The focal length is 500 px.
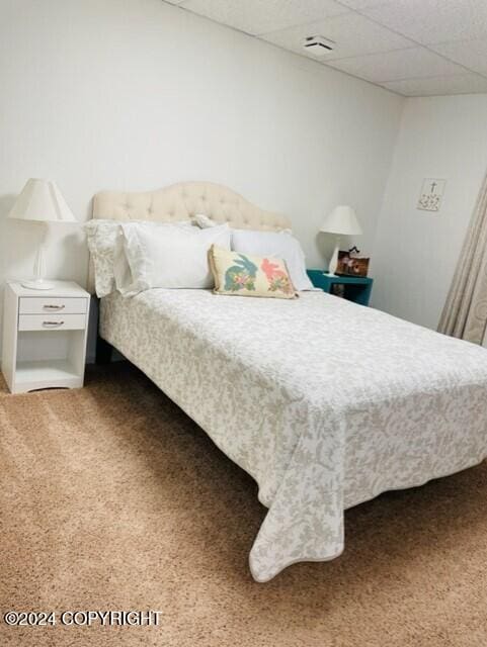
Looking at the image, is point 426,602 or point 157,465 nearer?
point 426,602

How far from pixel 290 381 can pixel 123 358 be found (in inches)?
78.0

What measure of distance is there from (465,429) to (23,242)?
2.46 metres

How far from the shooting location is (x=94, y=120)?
112 inches

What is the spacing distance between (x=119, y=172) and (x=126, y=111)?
348mm

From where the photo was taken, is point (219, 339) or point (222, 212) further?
point (222, 212)

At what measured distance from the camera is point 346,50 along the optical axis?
10.6 ft

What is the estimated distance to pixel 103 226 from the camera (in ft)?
9.29

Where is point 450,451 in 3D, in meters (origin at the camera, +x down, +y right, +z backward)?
(0.53, 0.85, -2.06)

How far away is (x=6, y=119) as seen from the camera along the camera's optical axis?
260 centimetres

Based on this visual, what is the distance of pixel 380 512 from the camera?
2.12 m

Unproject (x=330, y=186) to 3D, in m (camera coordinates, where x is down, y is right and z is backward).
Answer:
(-1.12, 0.71, -4.05)

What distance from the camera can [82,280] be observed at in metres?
3.08

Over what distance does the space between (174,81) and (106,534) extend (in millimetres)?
2592

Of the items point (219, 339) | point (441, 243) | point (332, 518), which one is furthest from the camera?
point (441, 243)

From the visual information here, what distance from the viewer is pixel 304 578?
1679 millimetres

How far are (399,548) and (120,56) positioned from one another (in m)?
2.87

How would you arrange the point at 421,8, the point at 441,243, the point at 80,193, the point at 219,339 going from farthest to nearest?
1. the point at 441,243
2. the point at 80,193
3. the point at 421,8
4. the point at 219,339

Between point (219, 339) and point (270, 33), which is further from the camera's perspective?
point (270, 33)

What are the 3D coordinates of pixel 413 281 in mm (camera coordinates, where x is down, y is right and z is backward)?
(-361, 1461, -4285)

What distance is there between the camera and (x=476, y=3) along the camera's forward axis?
2.28m

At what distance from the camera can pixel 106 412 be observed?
103 inches

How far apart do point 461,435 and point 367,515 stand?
20.2 inches
